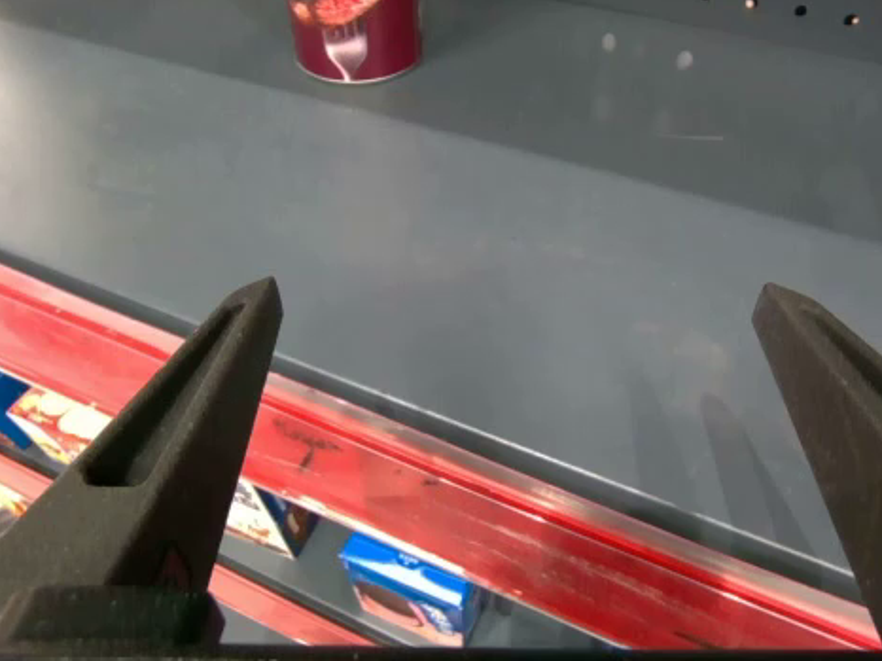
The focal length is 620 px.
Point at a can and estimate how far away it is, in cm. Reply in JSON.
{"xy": [356, 29], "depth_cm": 27.4}
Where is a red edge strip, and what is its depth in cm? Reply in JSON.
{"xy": [591, 567], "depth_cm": 16.7}
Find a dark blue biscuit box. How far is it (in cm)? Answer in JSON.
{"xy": [411, 593], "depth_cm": 43.3}
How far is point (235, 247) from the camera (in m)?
0.220
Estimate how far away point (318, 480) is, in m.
0.197
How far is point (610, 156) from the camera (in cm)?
25.7
